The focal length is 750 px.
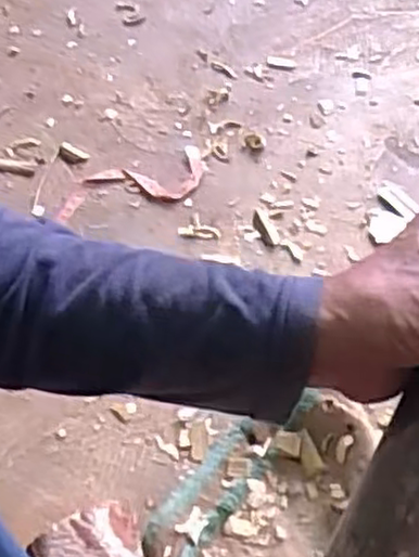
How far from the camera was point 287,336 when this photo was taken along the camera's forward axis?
355 millimetres

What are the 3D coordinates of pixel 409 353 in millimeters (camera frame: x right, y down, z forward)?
(91, 34, 343)

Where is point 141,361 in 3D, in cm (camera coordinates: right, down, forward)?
(-3.3, 4.0, 38.2)

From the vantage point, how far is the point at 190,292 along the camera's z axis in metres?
0.362

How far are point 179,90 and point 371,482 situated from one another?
0.576 m

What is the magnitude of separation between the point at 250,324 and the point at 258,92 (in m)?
0.546

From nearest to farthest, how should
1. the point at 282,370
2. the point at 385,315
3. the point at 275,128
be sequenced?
the point at 385,315 → the point at 282,370 → the point at 275,128

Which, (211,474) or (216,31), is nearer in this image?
(211,474)

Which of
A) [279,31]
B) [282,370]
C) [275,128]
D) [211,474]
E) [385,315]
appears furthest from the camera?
[279,31]

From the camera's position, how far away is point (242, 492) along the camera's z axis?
1.983 feet

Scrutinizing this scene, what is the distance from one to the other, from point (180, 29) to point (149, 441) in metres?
0.518

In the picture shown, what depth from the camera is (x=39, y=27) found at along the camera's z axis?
0.903 m

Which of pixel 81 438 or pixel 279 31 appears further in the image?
pixel 279 31

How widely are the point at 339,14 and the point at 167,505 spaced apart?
0.630 metres

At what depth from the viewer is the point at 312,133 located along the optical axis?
805 millimetres

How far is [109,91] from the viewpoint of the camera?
0.847 metres

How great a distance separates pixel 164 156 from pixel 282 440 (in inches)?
13.13

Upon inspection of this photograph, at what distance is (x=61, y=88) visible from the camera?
850 mm

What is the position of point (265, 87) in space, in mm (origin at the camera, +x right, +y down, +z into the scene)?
(65, -224, 853)

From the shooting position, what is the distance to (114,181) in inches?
30.61

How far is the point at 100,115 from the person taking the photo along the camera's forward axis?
32.74 inches

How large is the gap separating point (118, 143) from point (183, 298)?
19.01 inches
